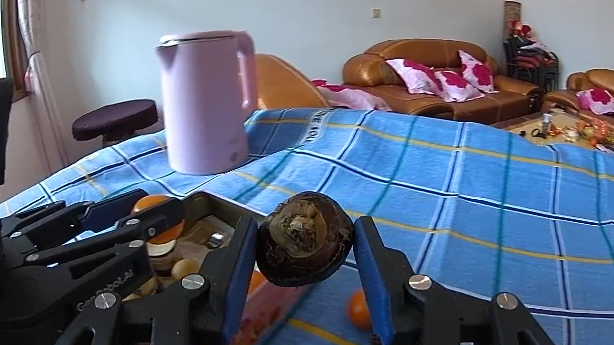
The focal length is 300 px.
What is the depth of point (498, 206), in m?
0.309
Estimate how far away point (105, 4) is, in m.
1.677
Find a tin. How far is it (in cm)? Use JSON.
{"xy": [206, 200], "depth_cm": 31.3}
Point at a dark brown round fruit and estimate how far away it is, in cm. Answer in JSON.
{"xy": [304, 239], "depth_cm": 10.8}
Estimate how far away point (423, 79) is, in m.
2.153
